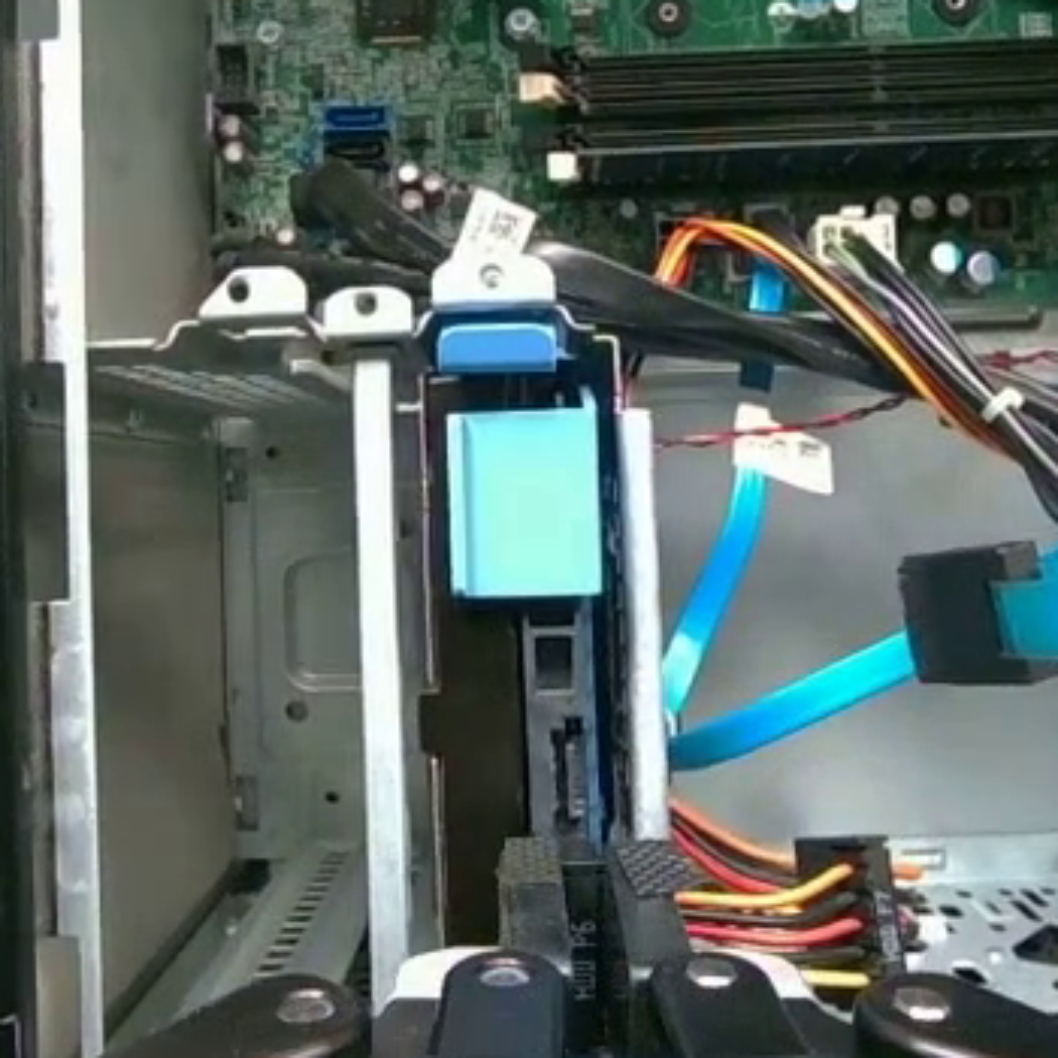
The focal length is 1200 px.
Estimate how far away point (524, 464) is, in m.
0.169
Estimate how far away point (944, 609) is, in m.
0.200
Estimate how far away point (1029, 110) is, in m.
0.304
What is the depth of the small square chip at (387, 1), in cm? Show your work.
Actual span ≈ 2.2 cm
Opposite edges: (355, 1), (436, 1)
Apparent span = 436 - 355 = 81 px
Depth = focal length * actual span / apparent span = 1200 * 2.2 / 81 = 32.6 cm
